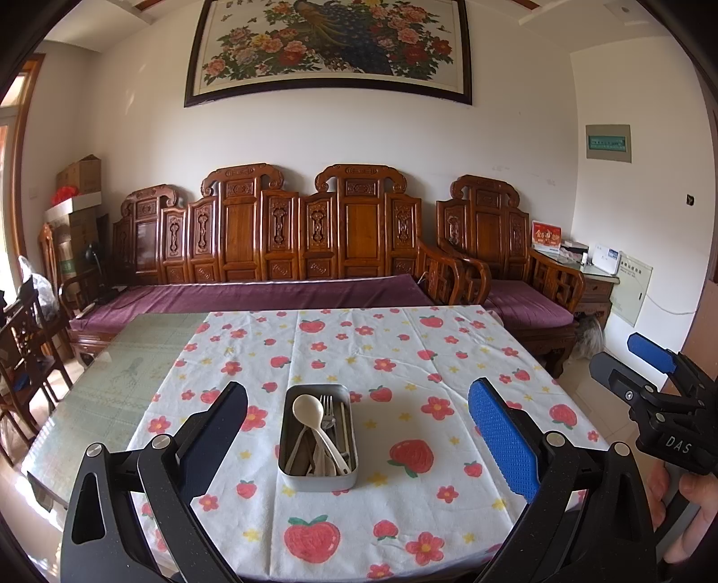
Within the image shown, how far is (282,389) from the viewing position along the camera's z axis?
22.94 inches

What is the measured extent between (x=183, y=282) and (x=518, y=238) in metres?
2.198

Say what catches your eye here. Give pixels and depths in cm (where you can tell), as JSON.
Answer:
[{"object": "cream spoon", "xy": [308, 411], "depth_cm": 47.3}, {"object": "strawberry-print tablecloth", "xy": [404, 359], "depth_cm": 70.0}, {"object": "carved wooden sofa", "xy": [278, 242], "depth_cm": 149.6}, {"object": "grey metal box", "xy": [319, 476]}]

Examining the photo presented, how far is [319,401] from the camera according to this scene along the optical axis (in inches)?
19.30

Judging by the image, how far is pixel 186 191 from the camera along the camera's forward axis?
1.390 metres

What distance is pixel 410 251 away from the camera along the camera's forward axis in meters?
1.571

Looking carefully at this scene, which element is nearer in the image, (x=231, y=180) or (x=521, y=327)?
(x=521, y=327)

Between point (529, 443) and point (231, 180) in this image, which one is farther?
point (231, 180)

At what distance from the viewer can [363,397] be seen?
1.884 ft

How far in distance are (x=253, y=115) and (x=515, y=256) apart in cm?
189.3

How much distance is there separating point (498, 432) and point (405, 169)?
5.461 ft

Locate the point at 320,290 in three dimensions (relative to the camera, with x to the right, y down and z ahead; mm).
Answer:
(-193, -75, 1383)

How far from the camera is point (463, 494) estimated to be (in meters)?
0.350

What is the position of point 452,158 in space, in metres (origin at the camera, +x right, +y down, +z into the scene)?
(0.581, -0.915, 1.471)

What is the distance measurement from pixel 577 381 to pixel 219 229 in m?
2.388

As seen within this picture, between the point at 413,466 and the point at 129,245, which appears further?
the point at 129,245

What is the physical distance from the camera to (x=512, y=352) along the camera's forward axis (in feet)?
2.373

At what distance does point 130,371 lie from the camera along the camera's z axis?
56.4cm
